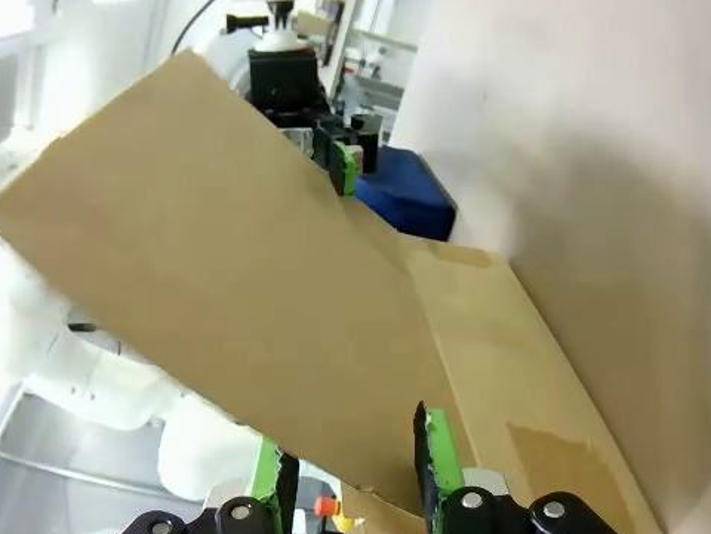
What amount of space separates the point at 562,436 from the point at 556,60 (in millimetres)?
271

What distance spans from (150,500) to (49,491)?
0.68m

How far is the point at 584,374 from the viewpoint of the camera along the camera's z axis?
273 mm

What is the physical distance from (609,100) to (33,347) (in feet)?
2.41

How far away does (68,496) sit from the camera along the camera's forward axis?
286.1 centimetres

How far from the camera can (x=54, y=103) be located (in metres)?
3.22

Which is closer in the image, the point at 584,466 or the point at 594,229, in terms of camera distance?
the point at 584,466

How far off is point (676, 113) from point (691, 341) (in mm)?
114

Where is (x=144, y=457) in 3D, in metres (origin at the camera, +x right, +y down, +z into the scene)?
(-1.413, 1.270, 3.267)

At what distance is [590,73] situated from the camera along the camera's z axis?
0.31 meters

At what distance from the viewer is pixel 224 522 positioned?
9.7cm

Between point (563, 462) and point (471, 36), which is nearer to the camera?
point (563, 462)

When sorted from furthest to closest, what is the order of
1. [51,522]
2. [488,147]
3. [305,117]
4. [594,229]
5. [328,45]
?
1. [51,522]
2. [328,45]
3. [488,147]
4. [305,117]
5. [594,229]

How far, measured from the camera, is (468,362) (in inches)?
10.08

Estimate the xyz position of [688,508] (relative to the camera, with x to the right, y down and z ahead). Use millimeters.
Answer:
(137, 97, 176)

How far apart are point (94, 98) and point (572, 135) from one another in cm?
454.4

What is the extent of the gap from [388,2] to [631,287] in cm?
571.2

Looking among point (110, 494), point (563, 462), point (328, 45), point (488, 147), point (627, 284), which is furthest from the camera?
point (110, 494)

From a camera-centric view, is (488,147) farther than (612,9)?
Yes

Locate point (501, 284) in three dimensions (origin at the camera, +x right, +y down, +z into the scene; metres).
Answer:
(0.097, 0.011, 0.349)

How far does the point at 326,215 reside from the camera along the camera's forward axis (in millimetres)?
259

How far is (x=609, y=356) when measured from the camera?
10.02 inches

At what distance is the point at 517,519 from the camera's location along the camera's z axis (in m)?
0.10
